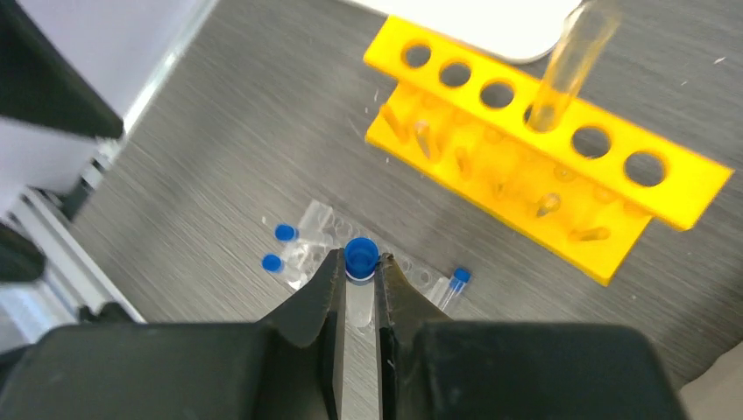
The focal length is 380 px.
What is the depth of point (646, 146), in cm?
21.3
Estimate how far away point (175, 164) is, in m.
0.427
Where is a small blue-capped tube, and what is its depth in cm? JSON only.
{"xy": [287, 232], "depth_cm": 28.0}
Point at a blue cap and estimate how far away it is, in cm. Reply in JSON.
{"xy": [359, 253], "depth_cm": 13.6}
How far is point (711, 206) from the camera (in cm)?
27.5
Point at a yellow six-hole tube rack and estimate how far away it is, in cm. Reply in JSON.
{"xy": [563, 196], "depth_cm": 29.2}
